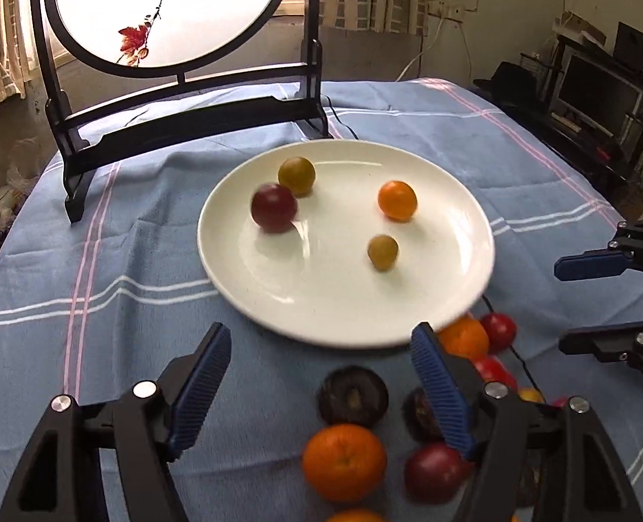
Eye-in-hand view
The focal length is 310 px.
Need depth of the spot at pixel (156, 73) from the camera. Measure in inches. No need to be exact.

In this image, the depth of the spot at pixel (156, 73) is roughly 11 inches.

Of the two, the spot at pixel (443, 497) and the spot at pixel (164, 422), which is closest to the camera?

Out of the spot at pixel (443, 497) and the spot at pixel (164, 422), closest to the camera is the spot at pixel (164, 422).

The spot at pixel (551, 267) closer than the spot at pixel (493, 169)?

yes

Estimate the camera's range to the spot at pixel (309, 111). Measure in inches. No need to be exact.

From the look of it, the spot at pixel (309, 111) is 15 inches from the camera.

